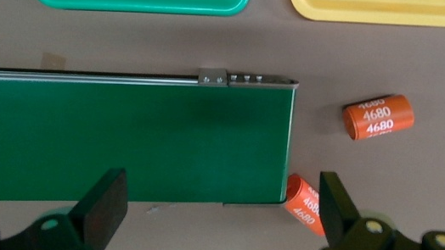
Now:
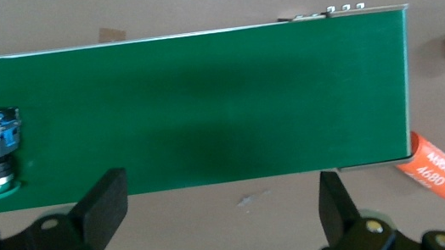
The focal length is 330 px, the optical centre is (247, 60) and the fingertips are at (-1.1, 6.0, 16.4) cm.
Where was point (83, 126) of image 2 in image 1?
[16, 141]
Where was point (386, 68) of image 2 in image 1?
[273, 132]
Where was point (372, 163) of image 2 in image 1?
[250, 204]
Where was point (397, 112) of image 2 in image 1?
[277, 166]
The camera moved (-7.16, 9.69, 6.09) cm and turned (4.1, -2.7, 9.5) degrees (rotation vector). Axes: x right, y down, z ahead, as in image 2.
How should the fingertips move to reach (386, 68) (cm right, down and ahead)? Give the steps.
Match in image 1: (273, 132)
Lens distortion: small
With the camera's turn undone = (273, 132) rotated by (-4.1, 2.7, -9.5) degrees = (303, 151)
Parallax in x = 303 − 386 = -83 px
Pixels from centre = 303 − 247 = 56 px
Depth = (focal length × move right − pixels from centre × move ahead) / parallax = (330 × (-7.16) − 56 × 6.09) / (-83) = (-2362.8 − 341.04) / (-83) = -2703.84 / (-83) = 32.6 cm
Right of the camera = (x − centre x) × depth / focal length = (386 − 247) × 32.6 / 330 = 13.7 cm
Down from the camera = (y − centre y) × depth / focal length = (68 − 60) × 32.6 / 330 = 0.8 cm
Offset = (right, down, depth) − fingertips = (13.7, 0.8, 32.6) − (-1.1, 6.0, 16.4) = (14.8, -5.2, 16.2) cm
Between the fingers? no
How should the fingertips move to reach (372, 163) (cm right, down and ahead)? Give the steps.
Match in image 1: (250, 204)
Lens distortion: small
With the camera's turn undone = (250, 204) rotated by (-4.1, 2.7, -9.5) degrees = (293, 230)
Parallax in x = 293 − 372 = -79 px
Pixels from centre = 293 − 247 = 46 px
Depth = (focal length × move right − pixels from centre × move ahead) / parallax = (330 × (-7.16) − 46 × 6.09) / (-79) = (-2362.8 − 280.14) / (-79) = -2642.94 / (-79) = 33.5 cm
Right of the camera ≈ 12.7 cm
Down from the camera ≈ 10.6 cm
Offset = (right, down, depth) − fingertips = (12.7, 10.6, 33.5) − (-1.1, 6.0, 16.4) = (13.8, 4.6, 17.1) cm
Between the fingers? no
